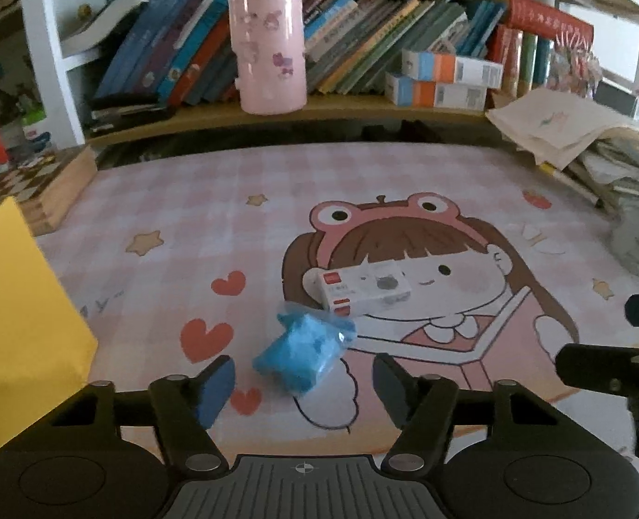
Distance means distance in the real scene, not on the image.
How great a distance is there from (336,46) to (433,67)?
0.451ft

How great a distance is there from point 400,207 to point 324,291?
0.14m

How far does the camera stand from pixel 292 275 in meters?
0.24

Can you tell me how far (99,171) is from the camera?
0.40m

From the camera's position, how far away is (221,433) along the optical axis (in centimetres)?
15.4

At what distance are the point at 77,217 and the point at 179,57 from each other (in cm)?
26.2

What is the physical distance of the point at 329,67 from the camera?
439 mm

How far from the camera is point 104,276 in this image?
0.24 m

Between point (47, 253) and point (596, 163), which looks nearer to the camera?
point (47, 253)

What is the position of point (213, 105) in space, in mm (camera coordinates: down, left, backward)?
(-220, 147, -442)

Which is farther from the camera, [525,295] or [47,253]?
[47,253]

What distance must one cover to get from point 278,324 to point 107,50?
1.670ft

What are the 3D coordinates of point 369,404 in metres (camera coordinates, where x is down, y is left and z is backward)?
(0.075, -0.026, -0.168)

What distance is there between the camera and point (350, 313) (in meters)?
0.21

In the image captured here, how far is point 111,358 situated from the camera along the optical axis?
18.5 centimetres

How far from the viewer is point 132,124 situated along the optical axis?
0.41 meters

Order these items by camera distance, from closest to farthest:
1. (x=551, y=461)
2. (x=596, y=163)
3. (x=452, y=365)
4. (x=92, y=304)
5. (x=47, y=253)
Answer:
(x=551, y=461) → (x=452, y=365) → (x=92, y=304) → (x=47, y=253) → (x=596, y=163)

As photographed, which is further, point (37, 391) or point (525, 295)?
point (525, 295)

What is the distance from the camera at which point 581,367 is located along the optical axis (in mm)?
103

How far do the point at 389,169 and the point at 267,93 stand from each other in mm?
169

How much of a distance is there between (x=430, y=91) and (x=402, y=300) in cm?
34.4

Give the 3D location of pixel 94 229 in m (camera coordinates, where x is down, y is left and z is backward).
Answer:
(-0.033, 0.222, -0.292)

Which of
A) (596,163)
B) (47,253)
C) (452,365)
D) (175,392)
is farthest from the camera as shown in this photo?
(596,163)
